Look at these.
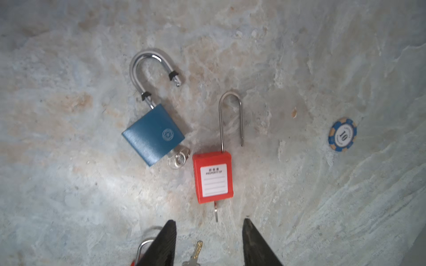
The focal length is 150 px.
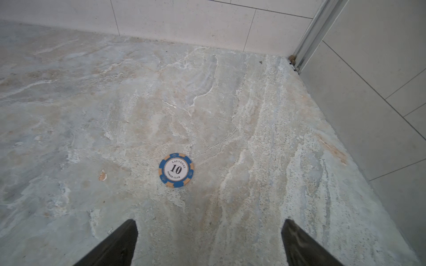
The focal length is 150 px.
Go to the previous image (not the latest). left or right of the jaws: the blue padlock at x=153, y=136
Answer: Relative to my fingers, the blue padlock at x=153, y=136 is on my left.
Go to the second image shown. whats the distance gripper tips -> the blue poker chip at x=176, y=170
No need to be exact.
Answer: The Euclidean distance from the gripper fingertips to the blue poker chip at x=176, y=170 is 9 cm.
